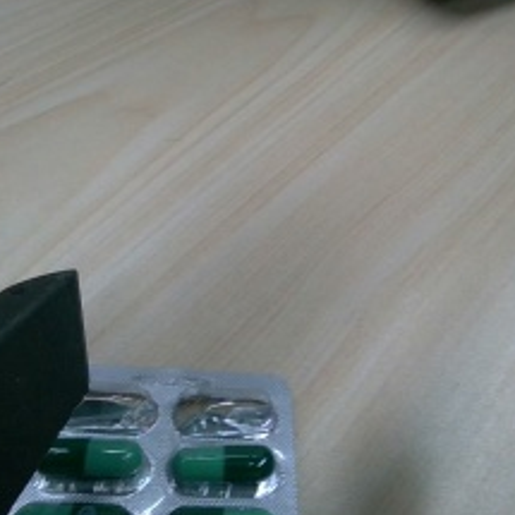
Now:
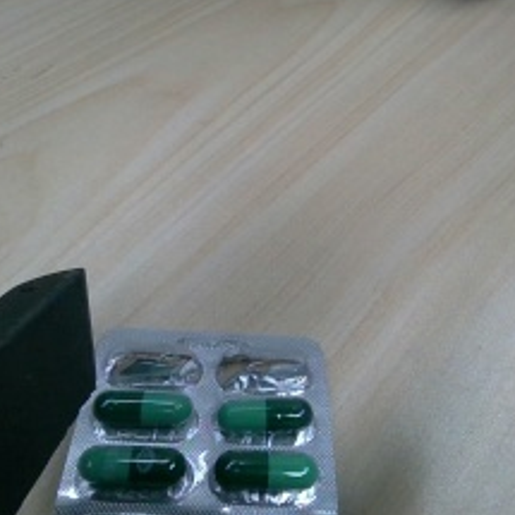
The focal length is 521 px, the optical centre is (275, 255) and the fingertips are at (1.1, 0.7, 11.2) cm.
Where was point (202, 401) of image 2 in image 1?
[156, 446]
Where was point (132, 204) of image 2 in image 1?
[91, 228]
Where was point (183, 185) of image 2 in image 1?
[146, 207]
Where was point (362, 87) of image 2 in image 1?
[339, 105]
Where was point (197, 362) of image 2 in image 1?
[152, 403]
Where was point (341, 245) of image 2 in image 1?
[313, 272]
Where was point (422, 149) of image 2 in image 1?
[401, 171]
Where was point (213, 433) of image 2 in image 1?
[166, 484]
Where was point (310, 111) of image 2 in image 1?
[284, 129]
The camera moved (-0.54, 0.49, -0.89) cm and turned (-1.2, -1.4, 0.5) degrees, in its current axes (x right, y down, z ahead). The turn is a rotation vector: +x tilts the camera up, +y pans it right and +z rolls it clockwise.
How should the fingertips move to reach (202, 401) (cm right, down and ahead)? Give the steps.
Same point in image 1: (156, 446)
Lens distortion: small
Corrected for the turn = (156, 446) rotated by (1.2, 1.4, -0.5) degrees = (172, 434)
Disparity in y = 434 - 401 = 33 px
Pixels from centre = 434 - 255 = 179 px
Depth = (focal length * move down - pixels from centre * move ahead) / disparity = (521 * 0.49 - 179 * (-0.89)) / 33 = (255.29 - (-159.31)) / 33 = 414.6 / 33 = 12.6 cm
Right of the camera = (x - centre x) * depth / focal length = (202 - 275) * 12.6 / 521 = -1.8 cm
Down from the camera = (y - centre y) * depth / focal length = (401 - 255) * 12.6 / 521 = 3.5 cm
From the fingertips = (right, down, depth) - fingertips = (-1.8, 3.5, 12.6) - (1.1, 0.7, 11.2) = (-2.9, 2.8, 1.4) cm
Between the fingers? no
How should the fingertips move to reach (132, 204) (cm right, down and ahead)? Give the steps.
Same point in image 1: (91, 228)
Lens distortion: small
Corrected for the turn = (91, 228) rotated by (1.2, 1.4, -0.5) degrees = (105, 219)
Disparity in x = 105 - 132 = -27 px
Pixels from centre = 105 - 275 = -170 px
Depth = (focal length * move right - pixels from centre * move ahead) / disparity = (521 * (-0.54) - (-170) * (-0.89)) / (-27) = (-281.34 - 151.3) / (-27) = -432.64 / (-27) = 16.0 cm
Right of the camera = (x - centre x) * depth / focal length = (132 - 275) * 16.0 / 521 = -4.4 cm
Down from the camera = (y - centre y) * depth / focal length = (204 - 255) * 16.0 / 521 = -1.6 cm
From the fingertips = (right, down, depth) - fingertips = (-4.4, -1.6, 16.0) - (1.1, 0.7, 11.2) = (-5.5, -2.3, 4.8) cm
Between the fingers? no
